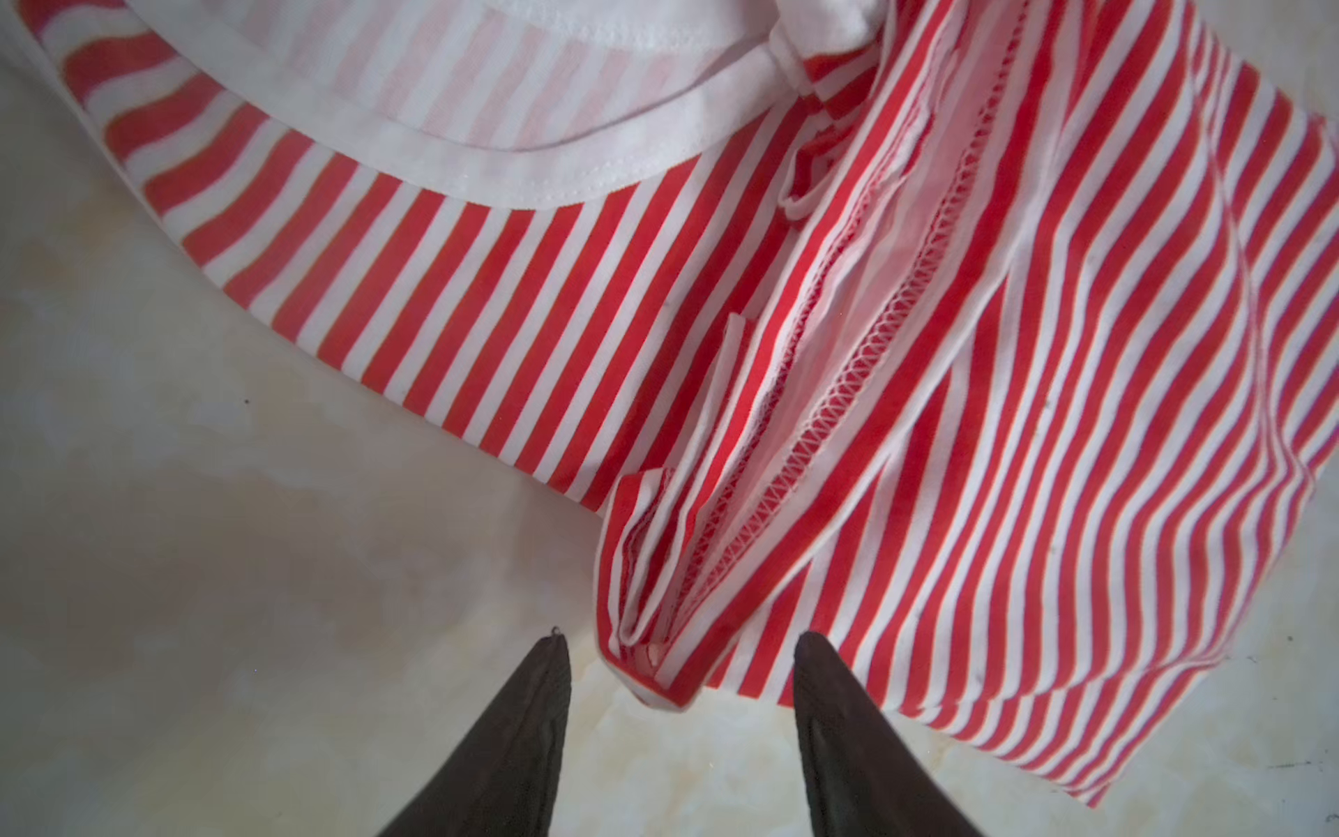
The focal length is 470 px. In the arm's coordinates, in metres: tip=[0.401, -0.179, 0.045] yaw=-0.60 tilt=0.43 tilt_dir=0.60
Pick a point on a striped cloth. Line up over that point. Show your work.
Striped cloth: pixel (918, 367)
Where the gripper would land: (662, 651)
Error right in the image ≈ 0.053 m
Error up in the image ≈ 0.058 m
Image right, in the arm's axes = (cos(yaw), sin(yaw)) = (cos(-0.60), sin(-0.60)) = (0.825, -0.565)
Image up, in the arm's axes = (-sin(yaw), cos(yaw)) = (0.565, 0.825)
Move = error right × image right + error up × image up = 0.053 × (0.825, -0.565) + 0.058 × (0.565, 0.825) = (0.076, 0.018) m
Goal = tip + move = (0.401, -0.179) + (0.076, 0.018) = (0.477, -0.161) m
Distance to move = √(0.076² + 0.018²) = 0.078 m
Already lined up (within 0.02 m)? 0.078 ≥ 0.02, so no
